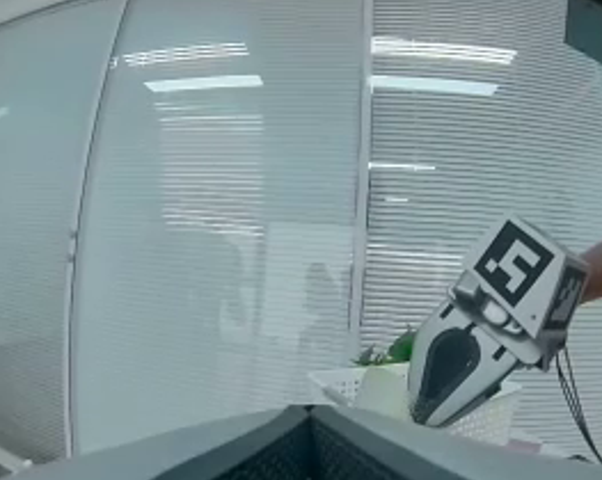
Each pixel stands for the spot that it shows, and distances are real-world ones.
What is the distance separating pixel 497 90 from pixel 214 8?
120.9cm

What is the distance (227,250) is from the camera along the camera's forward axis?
1202 millimetres

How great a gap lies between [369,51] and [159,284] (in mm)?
1173

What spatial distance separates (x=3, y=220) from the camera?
4.553ft

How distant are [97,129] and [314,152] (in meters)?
0.952

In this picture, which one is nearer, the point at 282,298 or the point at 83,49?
the point at 282,298

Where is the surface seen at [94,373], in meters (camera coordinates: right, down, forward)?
(-0.837, 0.540, 1.243)

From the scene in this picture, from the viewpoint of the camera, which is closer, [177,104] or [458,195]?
[458,195]

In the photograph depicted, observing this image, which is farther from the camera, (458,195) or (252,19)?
(252,19)

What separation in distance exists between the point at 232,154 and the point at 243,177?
3.98 inches

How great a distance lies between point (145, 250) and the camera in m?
1.252

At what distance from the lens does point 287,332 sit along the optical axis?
3.752 feet

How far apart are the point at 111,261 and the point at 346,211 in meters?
0.926

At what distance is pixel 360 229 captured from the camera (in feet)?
3.711

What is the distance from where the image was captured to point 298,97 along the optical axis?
1.217 m

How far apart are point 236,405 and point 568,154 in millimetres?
1496

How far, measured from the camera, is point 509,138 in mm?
1075

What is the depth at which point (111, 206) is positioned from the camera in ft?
4.239

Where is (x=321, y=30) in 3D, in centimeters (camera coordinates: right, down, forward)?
(7.5, -82.2, 123.2)

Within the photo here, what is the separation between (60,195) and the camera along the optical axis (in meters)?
1.336

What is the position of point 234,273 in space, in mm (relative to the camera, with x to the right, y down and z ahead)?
(-232, 116, 1191)
